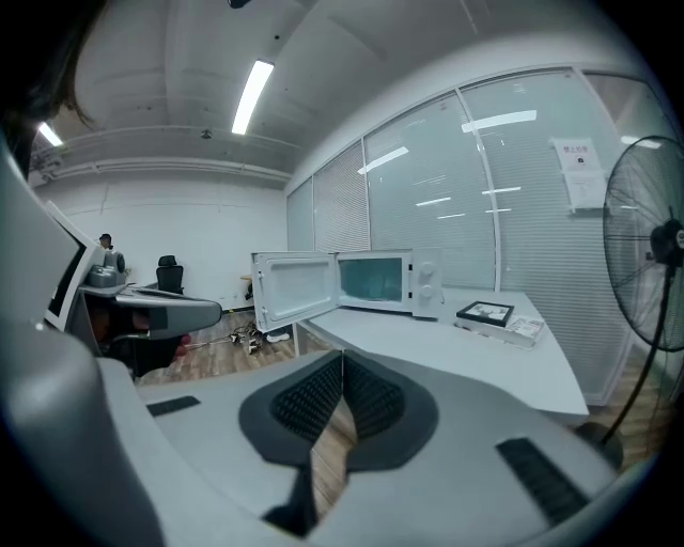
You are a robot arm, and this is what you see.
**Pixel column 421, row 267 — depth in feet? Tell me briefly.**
I'd estimate 1.7 feet.

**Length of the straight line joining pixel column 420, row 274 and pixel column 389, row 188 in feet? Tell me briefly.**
Close to 3.8 feet.

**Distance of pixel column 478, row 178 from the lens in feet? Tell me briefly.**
Roughly 2.7 feet.

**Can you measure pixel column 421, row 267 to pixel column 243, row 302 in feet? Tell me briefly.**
Straight line: 10.5 feet.

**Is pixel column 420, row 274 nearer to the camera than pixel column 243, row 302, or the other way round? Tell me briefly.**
Going with pixel column 420, row 274.

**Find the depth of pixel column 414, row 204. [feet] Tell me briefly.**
About 4.0 feet.

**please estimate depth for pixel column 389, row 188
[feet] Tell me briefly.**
Looks like 4.5 feet.

